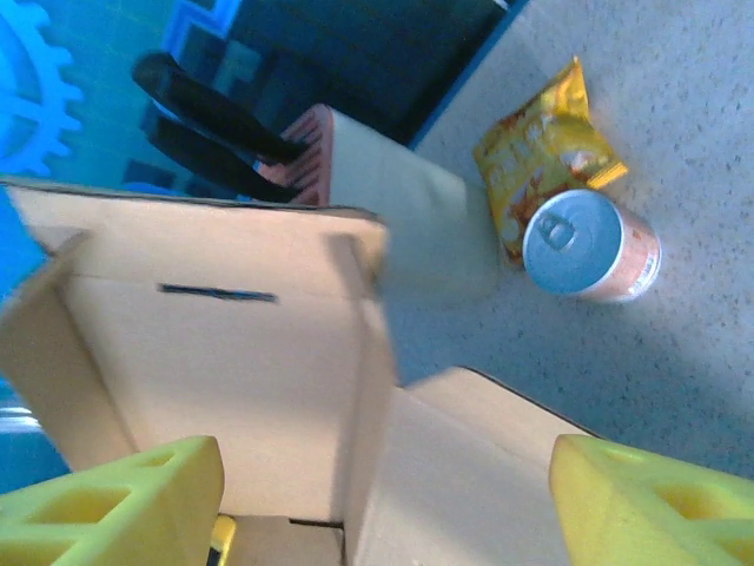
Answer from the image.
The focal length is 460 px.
Q: 0.4 m forward along the gripper axis — would that still leave it short of the yellow packet at (542, 147)?
A: No
Q: In the wrist view, how should the gripper be shifted to sit in line with the yellow packet at (542, 147)? A rough figure will do.
A: Right 0.13 m, then up 0.01 m
